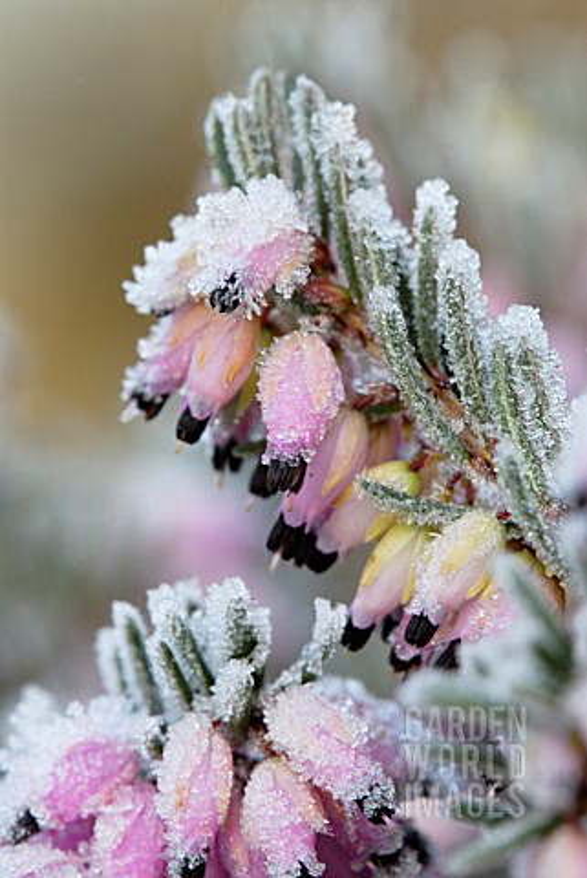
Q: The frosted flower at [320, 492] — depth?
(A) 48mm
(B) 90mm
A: (B) 90mm
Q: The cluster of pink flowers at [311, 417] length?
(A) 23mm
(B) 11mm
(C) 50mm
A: (A) 23mm
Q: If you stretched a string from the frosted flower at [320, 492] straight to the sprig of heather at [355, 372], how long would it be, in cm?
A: 0.6cm
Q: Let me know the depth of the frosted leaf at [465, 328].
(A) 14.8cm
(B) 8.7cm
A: (B) 8.7cm
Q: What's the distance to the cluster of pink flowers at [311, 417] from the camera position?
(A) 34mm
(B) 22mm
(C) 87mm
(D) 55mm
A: (C) 87mm
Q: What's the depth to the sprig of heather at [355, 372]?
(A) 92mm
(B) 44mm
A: (A) 92mm
